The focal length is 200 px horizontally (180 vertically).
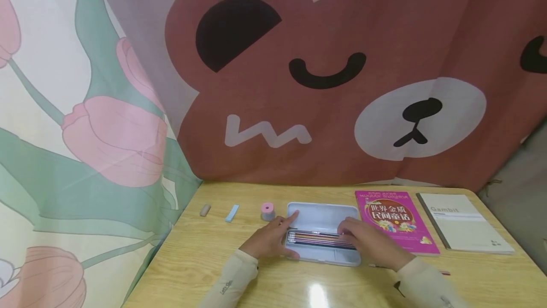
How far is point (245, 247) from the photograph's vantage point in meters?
0.487

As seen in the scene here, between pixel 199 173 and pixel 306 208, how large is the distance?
0.465 m

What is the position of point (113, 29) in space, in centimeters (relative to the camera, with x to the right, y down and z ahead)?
(-36.6, -32.0, 46.7)

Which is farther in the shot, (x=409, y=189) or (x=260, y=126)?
(x=409, y=189)

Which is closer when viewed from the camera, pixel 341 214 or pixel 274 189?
pixel 341 214

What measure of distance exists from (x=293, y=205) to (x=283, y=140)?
0.752 ft

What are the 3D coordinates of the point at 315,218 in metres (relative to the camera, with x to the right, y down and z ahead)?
(0.132, 0.214, 0.601)

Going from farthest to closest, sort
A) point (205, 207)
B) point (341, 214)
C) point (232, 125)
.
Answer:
point (205, 207) → point (232, 125) → point (341, 214)

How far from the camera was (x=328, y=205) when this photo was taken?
23.24 inches

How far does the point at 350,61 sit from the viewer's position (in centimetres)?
48.8

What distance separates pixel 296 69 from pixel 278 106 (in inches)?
4.77

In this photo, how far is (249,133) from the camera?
0.662m

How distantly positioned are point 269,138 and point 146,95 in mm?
369

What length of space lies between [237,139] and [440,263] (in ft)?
2.198

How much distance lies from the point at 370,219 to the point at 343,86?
44.5cm

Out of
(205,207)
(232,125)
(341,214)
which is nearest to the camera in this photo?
(341,214)

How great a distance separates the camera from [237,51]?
506mm

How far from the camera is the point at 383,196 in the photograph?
0.687m

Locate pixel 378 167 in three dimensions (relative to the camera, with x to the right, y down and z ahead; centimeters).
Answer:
(36.7, 5.1, 69.0)

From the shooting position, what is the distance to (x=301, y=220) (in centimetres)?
61.1

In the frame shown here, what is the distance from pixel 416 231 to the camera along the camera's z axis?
574 mm

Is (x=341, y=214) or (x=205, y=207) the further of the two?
(x=205, y=207)

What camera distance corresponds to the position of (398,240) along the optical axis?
554 millimetres
